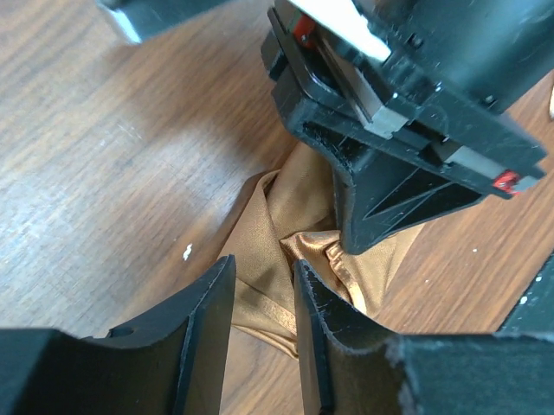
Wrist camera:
In this picture, how far from the camera is point (x=462, y=134)? (Unit: centimeters) Format: JSON Answer: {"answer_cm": 9.3}
Depth of point (x=154, y=115) from the viewer? (Unit: centimeters) Format: JSON Answer: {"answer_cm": 16.6}
Would you say point (x=104, y=183) is behind point (x=286, y=83), depth-wise, from the camera's view? Format: JSON Answer: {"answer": true}
How far is point (x=104, y=183) from point (x=462, y=134)? (Unit: centimeters) Format: JSON Answer: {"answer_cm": 15.2}
I'm checking: point (x=61, y=280) further than 20 centimetres from the camera? Format: JSON Answer: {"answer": false}
